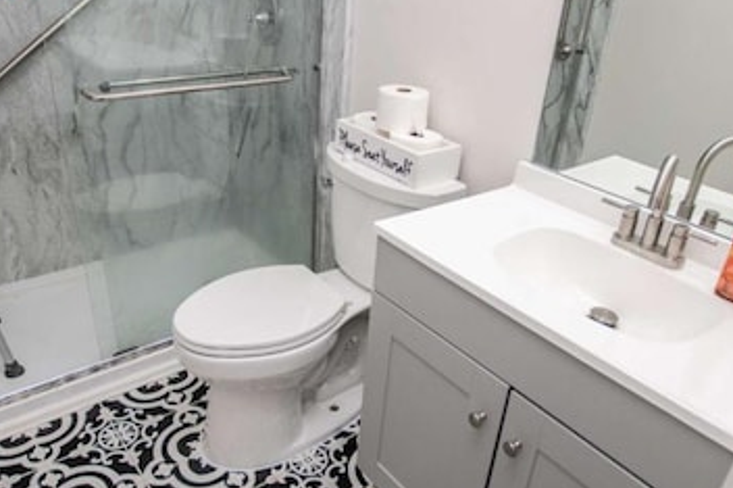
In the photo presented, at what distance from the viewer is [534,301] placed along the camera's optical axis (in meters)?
1.05

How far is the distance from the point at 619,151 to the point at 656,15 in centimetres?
29

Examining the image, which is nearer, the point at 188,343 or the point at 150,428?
the point at 188,343

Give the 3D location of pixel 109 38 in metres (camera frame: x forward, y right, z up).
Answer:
(1.73, -0.75, 0.60)

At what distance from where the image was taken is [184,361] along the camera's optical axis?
58.9 inches

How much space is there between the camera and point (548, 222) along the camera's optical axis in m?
1.36

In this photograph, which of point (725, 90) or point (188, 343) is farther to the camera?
point (188, 343)

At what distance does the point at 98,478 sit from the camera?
160cm

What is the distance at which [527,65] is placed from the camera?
1462mm

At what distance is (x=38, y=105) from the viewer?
218 centimetres

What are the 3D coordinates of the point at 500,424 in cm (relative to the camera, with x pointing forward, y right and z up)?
(113, 26, -35)

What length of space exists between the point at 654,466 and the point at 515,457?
0.92ft

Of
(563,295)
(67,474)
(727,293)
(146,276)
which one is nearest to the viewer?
(727,293)

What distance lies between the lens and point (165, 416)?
183 cm

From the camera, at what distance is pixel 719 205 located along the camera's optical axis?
4.01 ft

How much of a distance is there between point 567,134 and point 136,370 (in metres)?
1.52

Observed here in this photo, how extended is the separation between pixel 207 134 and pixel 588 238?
128cm

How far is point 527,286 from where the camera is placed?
3.59 ft

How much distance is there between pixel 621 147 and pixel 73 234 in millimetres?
2070

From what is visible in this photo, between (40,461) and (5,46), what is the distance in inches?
55.2

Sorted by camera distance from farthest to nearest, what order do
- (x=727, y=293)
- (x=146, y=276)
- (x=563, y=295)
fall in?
(x=146, y=276)
(x=563, y=295)
(x=727, y=293)

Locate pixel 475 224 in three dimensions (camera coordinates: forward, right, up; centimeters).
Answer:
(132, 24, 4)

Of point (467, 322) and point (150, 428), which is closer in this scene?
point (467, 322)
